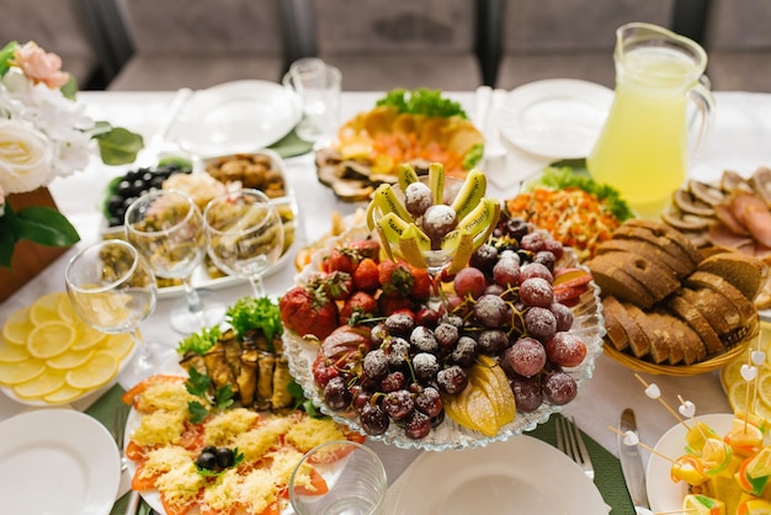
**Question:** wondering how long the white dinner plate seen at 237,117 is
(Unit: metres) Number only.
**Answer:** 0.20

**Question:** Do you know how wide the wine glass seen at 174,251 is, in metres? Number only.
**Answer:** 0.07

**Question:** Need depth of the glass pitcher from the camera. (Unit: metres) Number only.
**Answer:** 1.29

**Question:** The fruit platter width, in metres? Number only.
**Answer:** 0.33

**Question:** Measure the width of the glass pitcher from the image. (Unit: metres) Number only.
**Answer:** 0.13

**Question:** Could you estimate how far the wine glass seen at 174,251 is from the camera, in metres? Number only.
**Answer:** 1.20

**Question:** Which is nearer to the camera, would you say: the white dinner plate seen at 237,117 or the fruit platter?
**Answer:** fruit platter

